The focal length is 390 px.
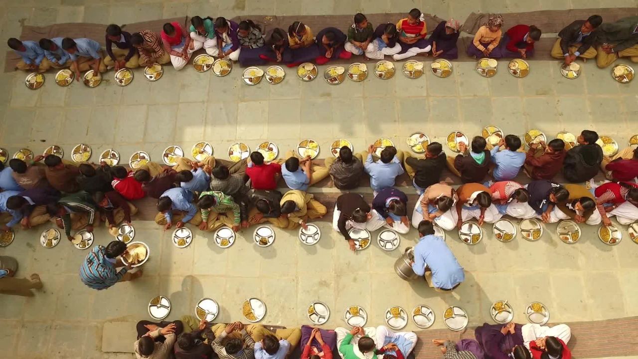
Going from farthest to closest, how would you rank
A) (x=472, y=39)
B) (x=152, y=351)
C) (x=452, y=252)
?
1. (x=472, y=39)
2. (x=452, y=252)
3. (x=152, y=351)

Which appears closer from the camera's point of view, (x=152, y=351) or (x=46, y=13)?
(x=152, y=351)

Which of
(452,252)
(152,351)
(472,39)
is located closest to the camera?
(152,351)

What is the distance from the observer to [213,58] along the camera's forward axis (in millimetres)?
7926

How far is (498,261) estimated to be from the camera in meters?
6.50

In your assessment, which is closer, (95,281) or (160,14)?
(95,281)

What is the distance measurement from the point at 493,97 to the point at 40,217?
852cm

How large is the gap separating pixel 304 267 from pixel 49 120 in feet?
19.4

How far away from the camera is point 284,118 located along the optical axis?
24.6 ft

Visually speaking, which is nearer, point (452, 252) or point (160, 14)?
point (452, 252)

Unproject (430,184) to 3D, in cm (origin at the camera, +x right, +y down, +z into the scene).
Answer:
(188, 8, 656)

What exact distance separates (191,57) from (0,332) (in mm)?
5914

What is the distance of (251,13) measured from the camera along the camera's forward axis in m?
8.36

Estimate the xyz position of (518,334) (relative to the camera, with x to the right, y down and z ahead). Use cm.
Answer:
(300, 234, 589)

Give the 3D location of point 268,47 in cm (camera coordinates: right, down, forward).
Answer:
(-98, -259, 769)

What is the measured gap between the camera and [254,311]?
6.39 metres

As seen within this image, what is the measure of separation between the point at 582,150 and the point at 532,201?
1138 mm

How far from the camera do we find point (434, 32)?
24.6 ft

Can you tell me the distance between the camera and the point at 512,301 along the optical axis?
20.6ft

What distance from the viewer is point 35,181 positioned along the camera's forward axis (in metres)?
6.64

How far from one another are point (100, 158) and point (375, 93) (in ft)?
17.6

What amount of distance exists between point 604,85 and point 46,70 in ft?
36.5

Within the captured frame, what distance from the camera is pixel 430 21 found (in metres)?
8.02
